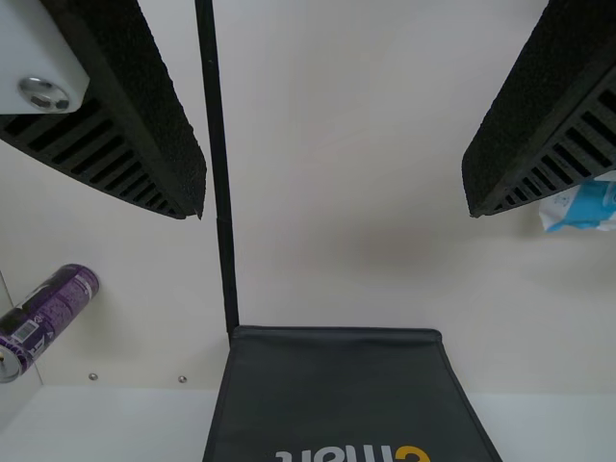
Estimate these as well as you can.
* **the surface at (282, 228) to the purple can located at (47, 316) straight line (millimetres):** 284
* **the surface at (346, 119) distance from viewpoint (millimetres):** 420
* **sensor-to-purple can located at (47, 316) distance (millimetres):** 418
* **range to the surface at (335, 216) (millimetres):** 470
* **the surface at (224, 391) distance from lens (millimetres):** 451
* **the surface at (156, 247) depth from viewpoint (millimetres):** 491
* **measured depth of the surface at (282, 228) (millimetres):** 478
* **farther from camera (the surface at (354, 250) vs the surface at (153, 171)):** surface at (354, 250)
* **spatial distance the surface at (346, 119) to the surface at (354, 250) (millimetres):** 165
